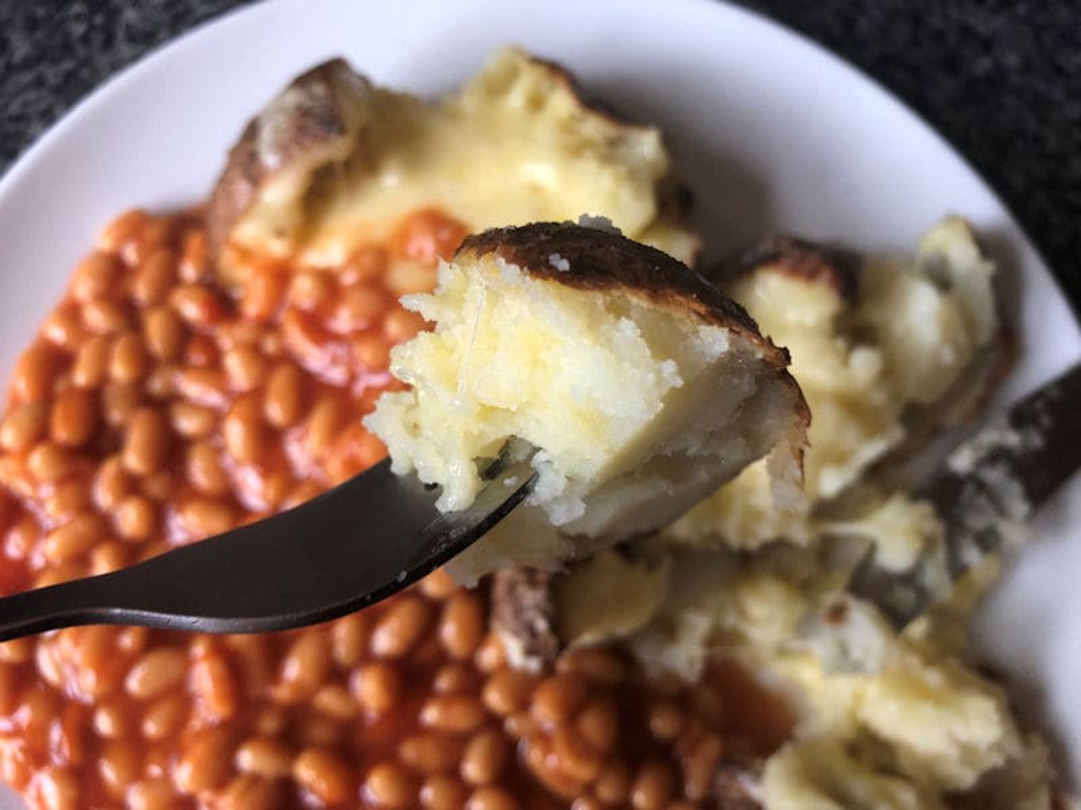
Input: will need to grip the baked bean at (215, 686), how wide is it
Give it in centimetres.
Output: ~0.7 centimetres
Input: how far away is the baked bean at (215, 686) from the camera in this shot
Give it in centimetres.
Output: ~26.8 centimetres
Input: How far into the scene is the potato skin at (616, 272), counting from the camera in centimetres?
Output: ~20.0 centimetres
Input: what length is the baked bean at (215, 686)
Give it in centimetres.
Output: ~1.1 centimetres
